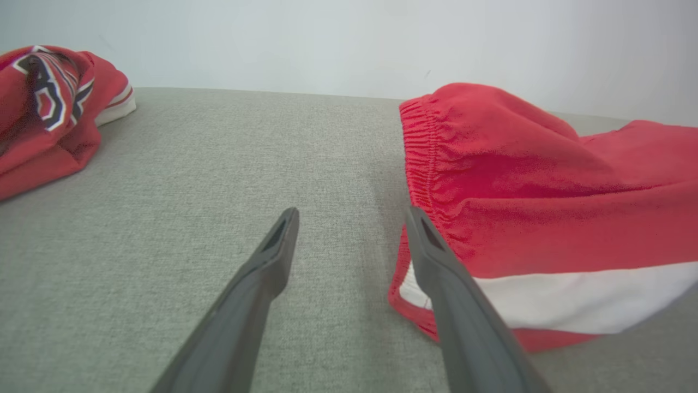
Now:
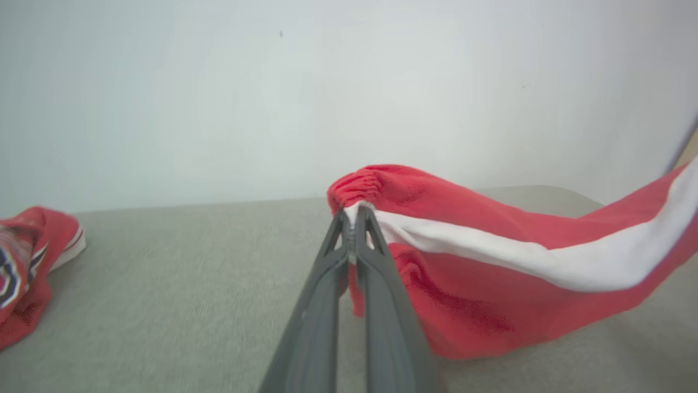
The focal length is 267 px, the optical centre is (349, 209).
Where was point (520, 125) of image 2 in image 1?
[628, 44]
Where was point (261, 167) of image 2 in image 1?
[312, 62]
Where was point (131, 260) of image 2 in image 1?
[180, 122]
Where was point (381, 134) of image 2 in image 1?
[454, 33]
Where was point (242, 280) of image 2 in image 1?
[293, 150]
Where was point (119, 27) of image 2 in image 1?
out of view
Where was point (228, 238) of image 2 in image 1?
[278, 114]
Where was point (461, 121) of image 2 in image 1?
[555, 28]
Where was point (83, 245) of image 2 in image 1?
[132, 106]
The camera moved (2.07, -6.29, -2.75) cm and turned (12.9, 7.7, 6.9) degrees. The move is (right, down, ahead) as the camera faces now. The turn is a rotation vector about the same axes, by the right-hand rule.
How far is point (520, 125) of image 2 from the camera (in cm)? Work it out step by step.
In image 1: (628, 44)
Lens distortion: too large to triangulate
Estimated depth ≈ 72.0 cm
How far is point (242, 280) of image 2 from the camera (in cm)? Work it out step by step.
In image 1: (293, 150)
Lens distortion: small
Corrected for the turn = (293, 150) rotated by (-12.9, -7.7, -6.9) degrees = (253, 219)
Disparity in y = 219 − 280 = -61 px
Pixels from centre = 219 − 209 = 10 px
Depth = (focal length × move down − pixels from centre × move ahead) ÷ disparity = (267 × (-6.29) − 10 × (-2.75)) ÷ (-61) = (-1679.43 − (-27.5)) ÷ (-61) = -1651.93 ÷ (-61) = 27.1 cm
